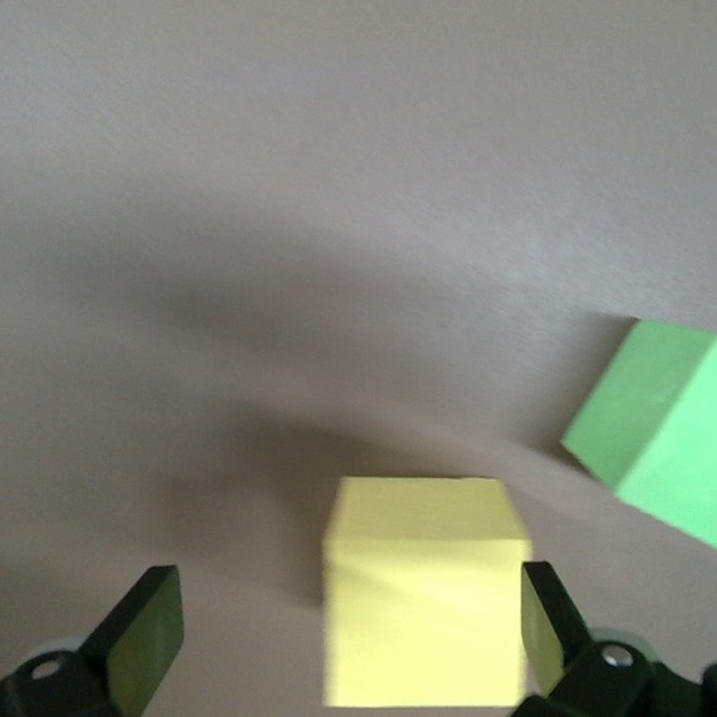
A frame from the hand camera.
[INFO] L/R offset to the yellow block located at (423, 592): Right: 2.2 centimeters
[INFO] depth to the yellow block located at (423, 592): 18.6 centimeters
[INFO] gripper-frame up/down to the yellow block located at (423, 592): Down: 1.7 centimeters
